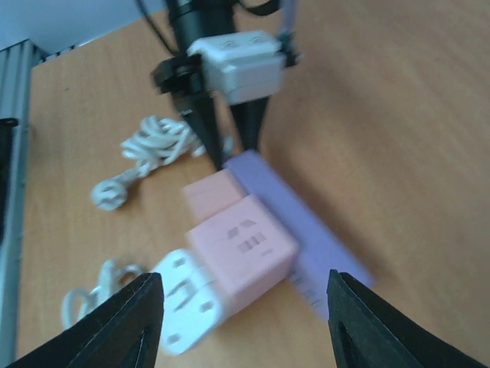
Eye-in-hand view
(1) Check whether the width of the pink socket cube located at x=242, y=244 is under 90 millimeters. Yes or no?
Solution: yes
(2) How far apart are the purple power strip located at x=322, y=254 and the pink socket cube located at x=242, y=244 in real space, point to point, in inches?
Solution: They're about 2.4 inches apart.
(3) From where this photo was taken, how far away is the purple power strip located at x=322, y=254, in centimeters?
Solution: About 21.7 centimeters from the camera.
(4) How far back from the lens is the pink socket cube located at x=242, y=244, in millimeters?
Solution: 206 millimeters from the camera.
